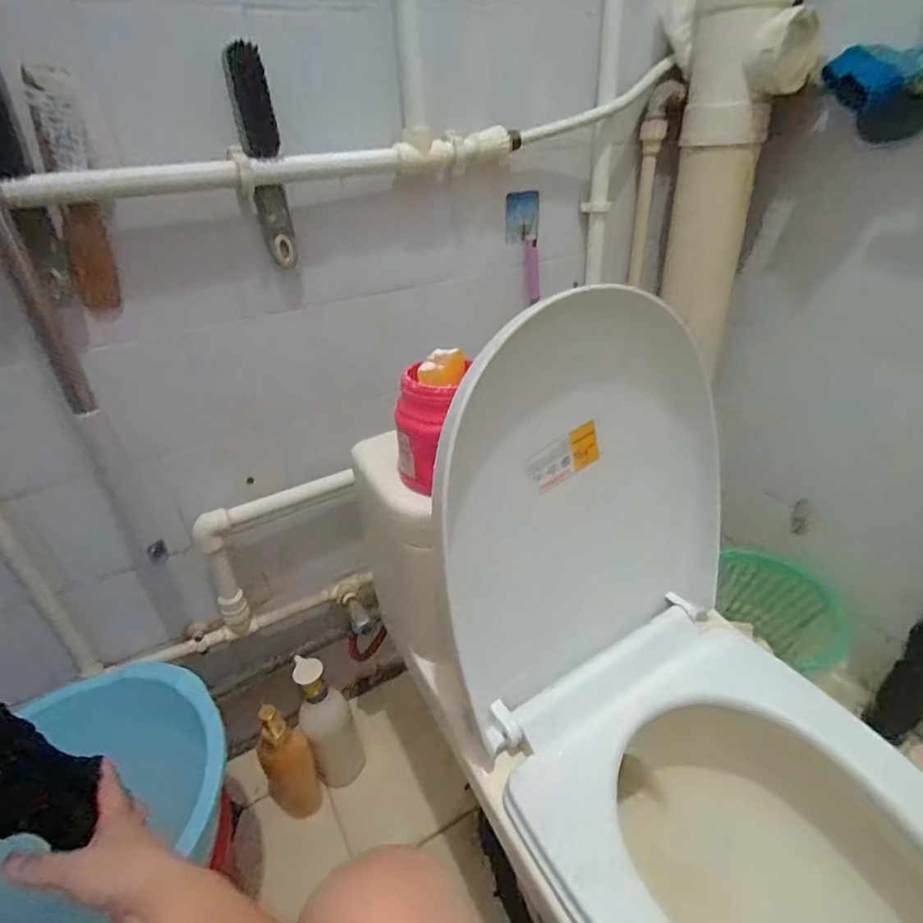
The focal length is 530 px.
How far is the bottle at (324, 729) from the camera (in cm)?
84.9
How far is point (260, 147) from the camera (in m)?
0.566
